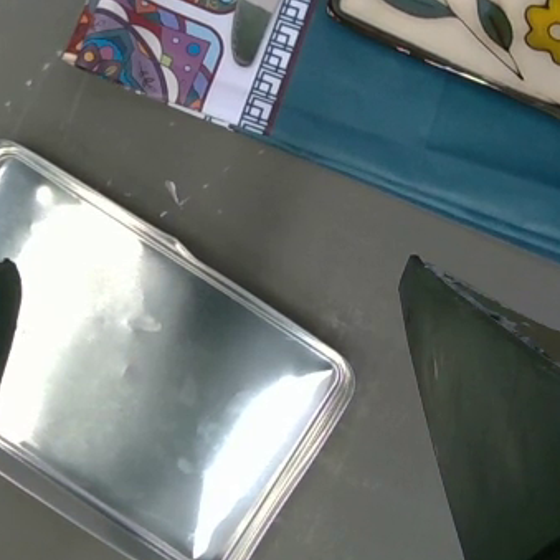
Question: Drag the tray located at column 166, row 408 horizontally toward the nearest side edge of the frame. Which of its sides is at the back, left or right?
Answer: Right.

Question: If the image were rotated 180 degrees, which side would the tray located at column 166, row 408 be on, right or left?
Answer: Right.

